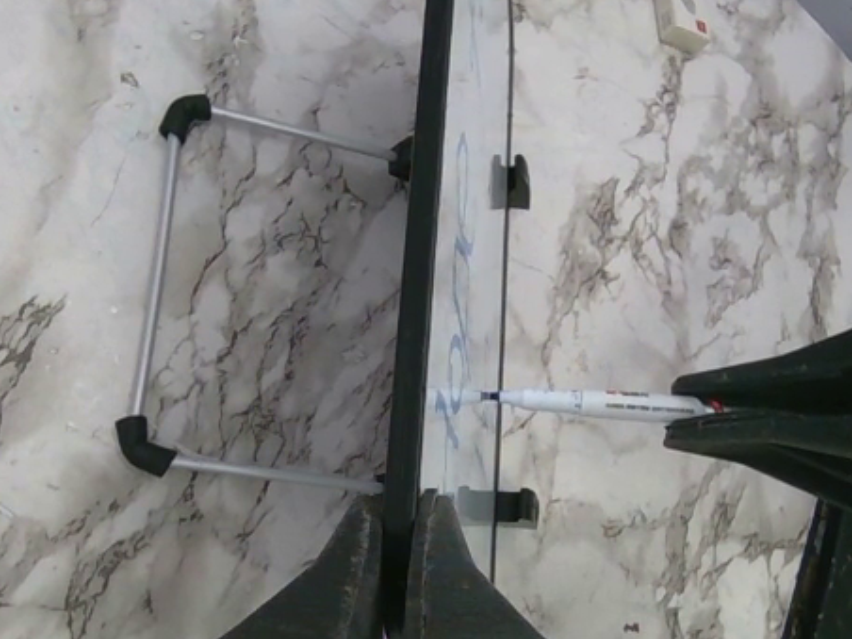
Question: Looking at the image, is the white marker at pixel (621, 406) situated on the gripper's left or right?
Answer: right

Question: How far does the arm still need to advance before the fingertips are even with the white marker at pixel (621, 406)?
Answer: about 4.1 inches

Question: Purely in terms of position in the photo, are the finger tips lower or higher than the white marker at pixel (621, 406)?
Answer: lower

